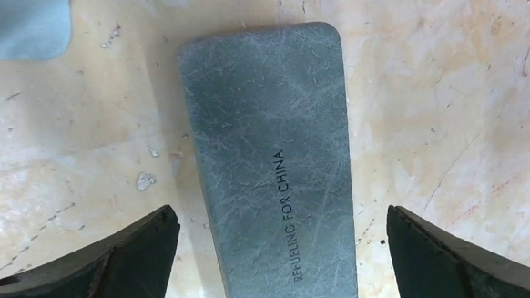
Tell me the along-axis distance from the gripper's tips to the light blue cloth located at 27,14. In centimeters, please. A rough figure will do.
4 centimeters
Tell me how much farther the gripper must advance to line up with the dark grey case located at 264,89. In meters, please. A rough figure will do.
0.03 meters
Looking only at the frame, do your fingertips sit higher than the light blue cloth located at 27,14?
no
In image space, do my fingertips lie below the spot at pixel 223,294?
no
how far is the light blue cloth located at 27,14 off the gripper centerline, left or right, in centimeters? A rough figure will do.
9 centimeters to the left
